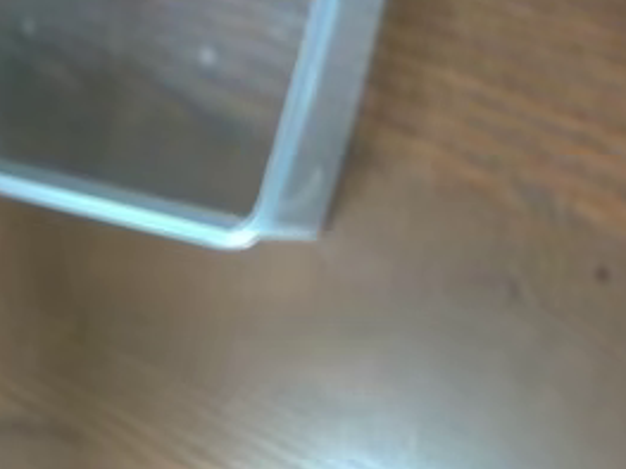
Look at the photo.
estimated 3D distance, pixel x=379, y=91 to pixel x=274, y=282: 0.107 metres
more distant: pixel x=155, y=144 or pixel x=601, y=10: pixel x=155, y=144
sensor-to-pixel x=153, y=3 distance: 0.430 metres
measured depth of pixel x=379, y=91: 0.382 metres
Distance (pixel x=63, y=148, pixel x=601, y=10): 0.290 metres
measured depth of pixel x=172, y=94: 0.420 metres
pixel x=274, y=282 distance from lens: 0.390 metres
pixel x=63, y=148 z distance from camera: 0.440 metres
